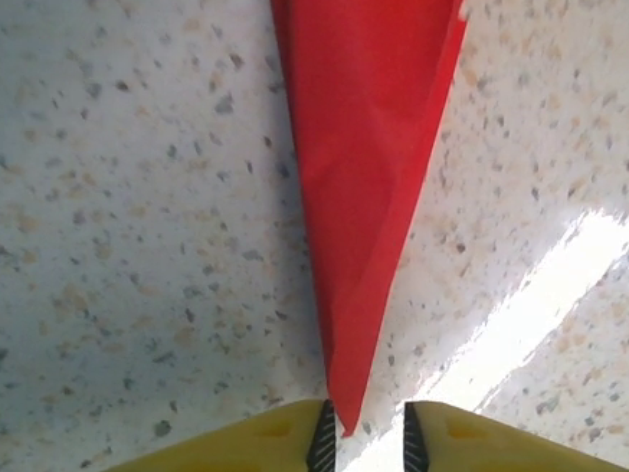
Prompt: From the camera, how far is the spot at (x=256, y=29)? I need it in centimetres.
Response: roughly 12.1 centimetres

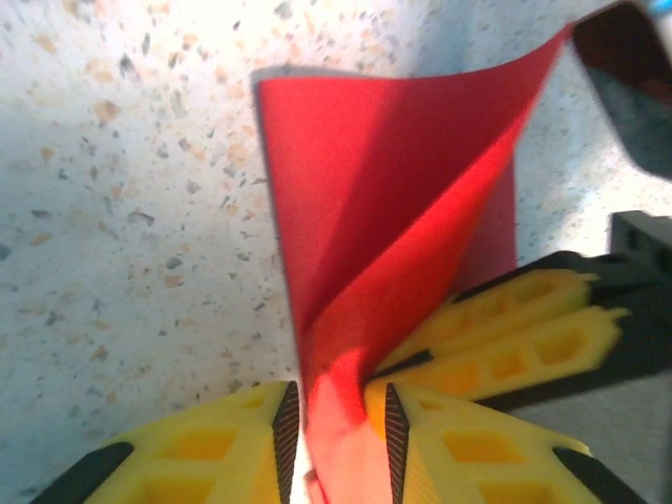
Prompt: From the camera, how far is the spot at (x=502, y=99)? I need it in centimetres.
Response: roughly 12.7 centimetres

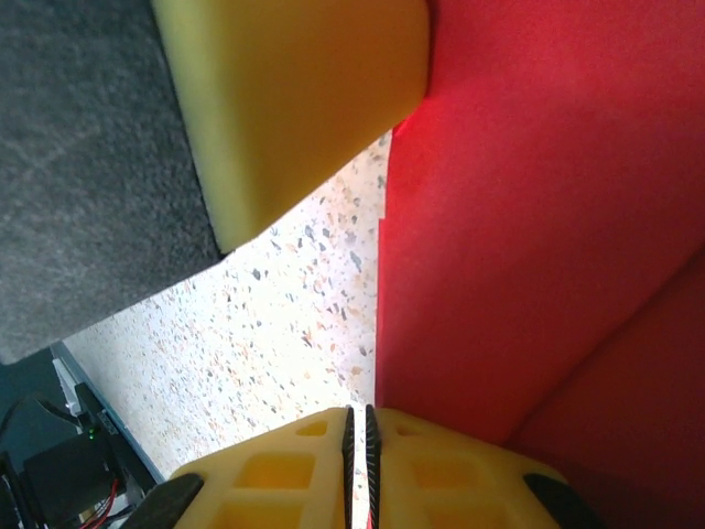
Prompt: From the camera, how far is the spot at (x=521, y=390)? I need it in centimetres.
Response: roughly 6.6 centimetres

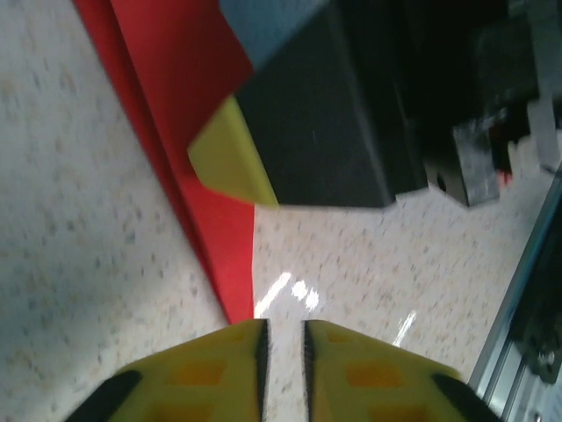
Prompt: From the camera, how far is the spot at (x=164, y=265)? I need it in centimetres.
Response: roughly 14.1 centimetres

